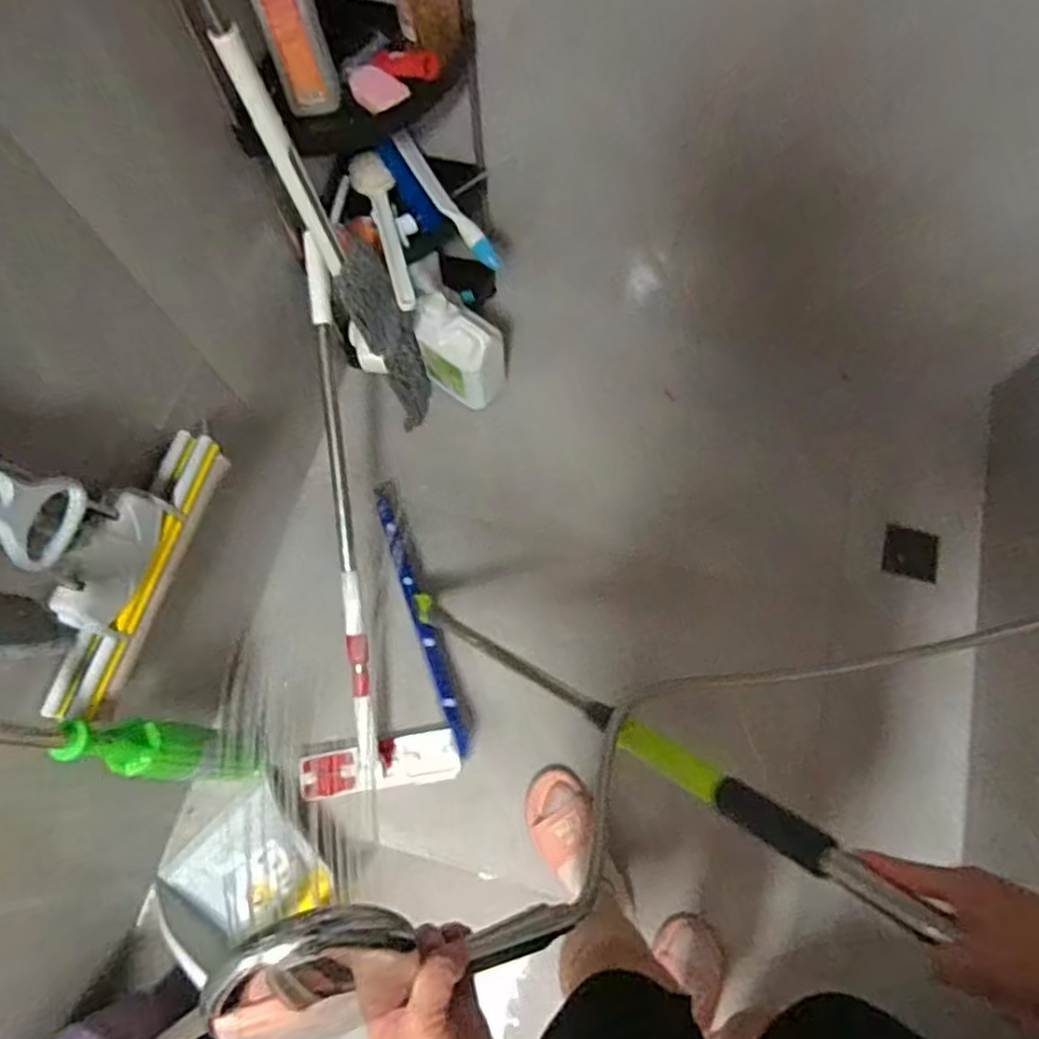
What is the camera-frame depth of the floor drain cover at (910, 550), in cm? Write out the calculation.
Opposite edges: (882, 547), (938, 560)
Actual span across the line of sight ≈ 11.5 cm
Span in pixels = √((938 - 882)² + (560 - 547)²) = 57 px
Focal length ≈ 690 px
Distance from the camera = focal length · actual span / span in pixels = 690 · 11.5 / 57 = 139.2 cm
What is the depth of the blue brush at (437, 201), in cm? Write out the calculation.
Opposite edges: (392, 137), (494, 271)
Actual span across the line of sight ≈ 28.7 cm
Span in pixels = √((494 - 392)² + (271 - 137)²) = 168 px
Distance from the camera = focal length · actual span / span in pixels = 690 · 28.7 / 168 = 117.9 cm
